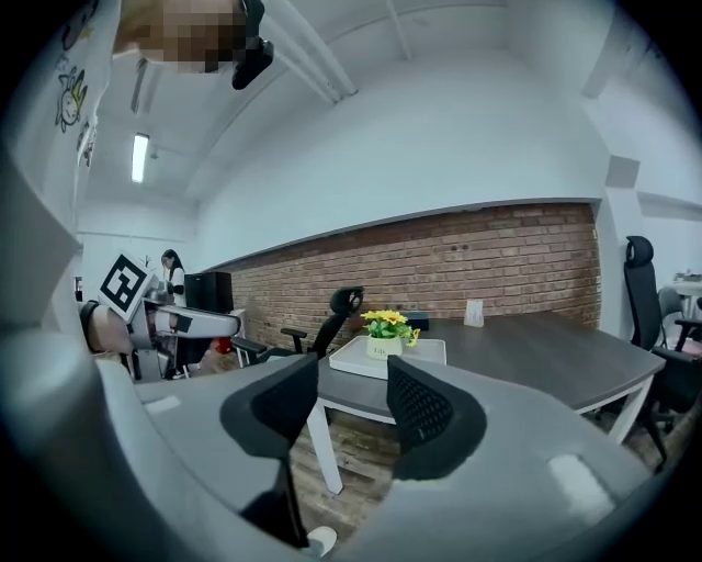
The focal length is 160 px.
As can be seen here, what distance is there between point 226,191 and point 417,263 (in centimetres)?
287.5

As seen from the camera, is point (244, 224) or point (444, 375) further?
point (244, 224)

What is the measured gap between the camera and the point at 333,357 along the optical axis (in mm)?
576

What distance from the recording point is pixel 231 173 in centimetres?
200.1

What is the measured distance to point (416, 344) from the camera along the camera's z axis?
2.045 ft

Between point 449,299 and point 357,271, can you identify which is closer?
point 449,299

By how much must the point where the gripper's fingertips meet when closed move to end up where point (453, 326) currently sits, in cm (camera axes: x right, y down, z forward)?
(55.4, 21.4, 68.9)

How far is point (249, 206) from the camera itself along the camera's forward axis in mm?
1692

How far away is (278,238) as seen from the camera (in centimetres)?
143.8

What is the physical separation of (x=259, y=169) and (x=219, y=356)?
2.728 metres

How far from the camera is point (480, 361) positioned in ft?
1.386

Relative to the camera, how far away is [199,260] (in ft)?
8.694

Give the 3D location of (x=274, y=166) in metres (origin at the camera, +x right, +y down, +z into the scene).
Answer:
(-0.827, -1.186, 1.492)

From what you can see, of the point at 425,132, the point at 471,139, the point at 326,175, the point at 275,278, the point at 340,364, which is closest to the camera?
the point at 340,364

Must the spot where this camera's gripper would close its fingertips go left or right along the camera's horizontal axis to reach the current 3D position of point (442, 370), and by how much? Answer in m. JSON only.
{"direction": "right", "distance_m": 0.051}

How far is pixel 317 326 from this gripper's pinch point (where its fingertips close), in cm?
138.1

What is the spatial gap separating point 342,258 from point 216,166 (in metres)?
2.814

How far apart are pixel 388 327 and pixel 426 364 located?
19.35 inches

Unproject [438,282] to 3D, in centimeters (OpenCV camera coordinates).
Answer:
(53.7, 3.5, 96.8)

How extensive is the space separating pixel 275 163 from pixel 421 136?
145.6 cm

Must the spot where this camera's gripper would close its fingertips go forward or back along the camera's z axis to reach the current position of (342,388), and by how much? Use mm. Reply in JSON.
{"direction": "forward", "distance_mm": 314}

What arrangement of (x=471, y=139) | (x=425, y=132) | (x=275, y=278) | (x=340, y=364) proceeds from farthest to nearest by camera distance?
(x=275, y=278) → (x=425, y=132) → (x=471, y=139) → (x=340, y=364)

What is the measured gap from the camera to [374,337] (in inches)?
22.25

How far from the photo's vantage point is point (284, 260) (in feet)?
5.190

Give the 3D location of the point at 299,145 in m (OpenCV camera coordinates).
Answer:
(-0.505, -1.278, 1.326)

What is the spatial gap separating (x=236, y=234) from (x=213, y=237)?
92.9 cm

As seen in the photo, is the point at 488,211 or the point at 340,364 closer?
the point at 340,364
